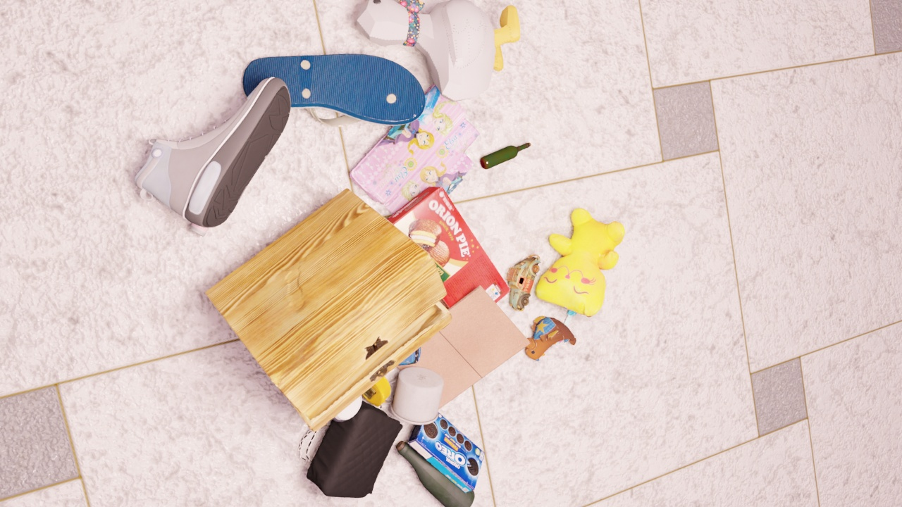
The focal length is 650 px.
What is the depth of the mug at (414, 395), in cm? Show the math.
Edge pixels: (417, 366), (417, 425)
Actual span parallel to the image plane ≈ 10.1 cm
Apparent span = 425 - 366 = 59 px
Depth = focal length * actual span / apparent span = 650 * 10.1 / 59 = 111.3 cm
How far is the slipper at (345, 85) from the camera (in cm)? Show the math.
Edge pixels: (248, 65), (425, 99)
Actual span parallel to the image plane ≈ 29.9 cm
Apparent span = sqrt((425 - 248)^2 + (99 - 65)^2) = 180 px
Depth = focal length * actual span / apparent span = 650 * 29.9 / 180 = 108.0 cm
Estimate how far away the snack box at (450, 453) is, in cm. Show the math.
Edge pixels: (415, 426), (477, 481)
Actual span parallel to the image plane ≈ 14.7 cm
Apparent span = sqrt((477 - 415)^2 + (481 - 426)^2) = 83 px
Depth = focal length * actual span / apparent span = 650 * 14.7 / 83 = 115.1 cm
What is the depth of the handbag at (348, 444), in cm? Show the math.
Edge pixels: (371, 405), (328, 496)
Actual span parallel to the image plane ≈ 17.2 cm
Apparent span = sqrt((371 - 328)^2 + (496 - 405)^2) = 101 px
Depth = focal length * actual span / apparent span = 650 * 17.2 / 101 = 110.7 cm
